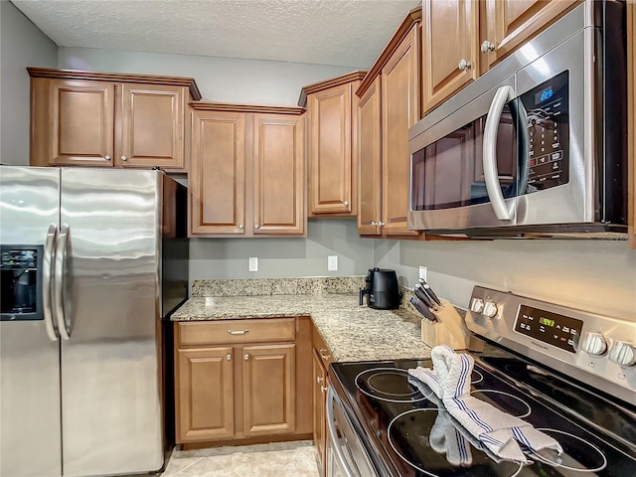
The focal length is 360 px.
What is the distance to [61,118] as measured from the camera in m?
2.33

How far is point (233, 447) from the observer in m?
2.34

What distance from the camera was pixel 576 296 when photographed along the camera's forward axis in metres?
1.07

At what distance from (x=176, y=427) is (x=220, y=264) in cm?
112

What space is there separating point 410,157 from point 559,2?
0.70 meters

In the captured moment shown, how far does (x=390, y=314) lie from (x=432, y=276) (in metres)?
0.35

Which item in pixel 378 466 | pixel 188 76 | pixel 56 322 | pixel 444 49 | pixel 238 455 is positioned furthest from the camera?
pixel 188 76

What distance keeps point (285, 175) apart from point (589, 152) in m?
2.09

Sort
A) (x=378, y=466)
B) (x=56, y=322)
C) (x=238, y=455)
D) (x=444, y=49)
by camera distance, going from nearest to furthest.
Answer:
(x=378, y=466), (x=444, y=49), (x=56, y=322), (x=238, y=455)

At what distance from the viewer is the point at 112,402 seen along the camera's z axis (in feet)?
6.52

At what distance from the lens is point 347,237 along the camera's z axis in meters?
2.97

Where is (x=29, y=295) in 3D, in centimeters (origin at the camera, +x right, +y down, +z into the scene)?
(-151, 30, 191)

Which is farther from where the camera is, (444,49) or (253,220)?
(253,220)

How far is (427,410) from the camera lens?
960 millimetres

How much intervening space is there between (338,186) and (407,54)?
100cm

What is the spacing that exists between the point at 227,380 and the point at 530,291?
1.75 metres

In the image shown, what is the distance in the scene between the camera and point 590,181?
0.66m

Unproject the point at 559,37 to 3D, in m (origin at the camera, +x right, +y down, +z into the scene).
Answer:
(0.47, -0.39, 0.71)

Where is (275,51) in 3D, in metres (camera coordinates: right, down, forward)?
(-0.31, -1.37, 2.66)

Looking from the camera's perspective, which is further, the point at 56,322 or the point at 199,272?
the point at 199,272

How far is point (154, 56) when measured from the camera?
8.85 ft

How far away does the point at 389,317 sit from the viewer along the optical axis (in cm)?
208

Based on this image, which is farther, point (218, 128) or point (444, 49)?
point (218, 128)
